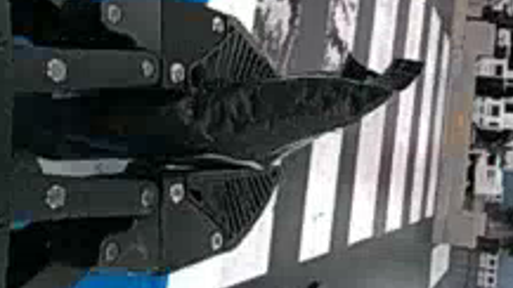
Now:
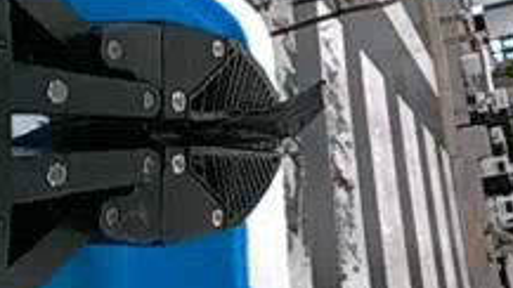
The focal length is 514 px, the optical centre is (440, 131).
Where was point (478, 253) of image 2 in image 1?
[453, 145]
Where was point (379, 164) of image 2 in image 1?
[378, 34]
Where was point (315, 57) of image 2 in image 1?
out of view
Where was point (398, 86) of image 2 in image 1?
out of view
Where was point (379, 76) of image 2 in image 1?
out of view
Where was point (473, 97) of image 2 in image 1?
out of view
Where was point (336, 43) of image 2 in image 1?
out of view
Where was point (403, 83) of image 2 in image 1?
out of view
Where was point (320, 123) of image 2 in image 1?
out of view
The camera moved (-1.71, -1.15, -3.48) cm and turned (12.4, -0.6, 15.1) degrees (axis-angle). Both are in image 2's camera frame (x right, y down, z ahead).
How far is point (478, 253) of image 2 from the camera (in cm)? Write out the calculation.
In image 1: (453, 145)
Lens distortion: small
Corrected for the turn = (453, 145) rotated by (-12.4, 0.6, -15.1) degrees = (477, 253)
Parallax in x = 477 - 478 = -1 px, too small to triangulate
Estimated depth ≈ 661.3 cm
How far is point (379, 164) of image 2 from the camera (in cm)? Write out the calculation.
In image 1: (378, 34)
Lens distortion: small
Corrected for the turn = (378, 34) rotated by (-12.4, 0.6, -15.1) degrees = (376, 164)
Parallax in x = 376 - 379 = -3 px, too small to triangulate
Estimated depth ≈ 360.6 cm
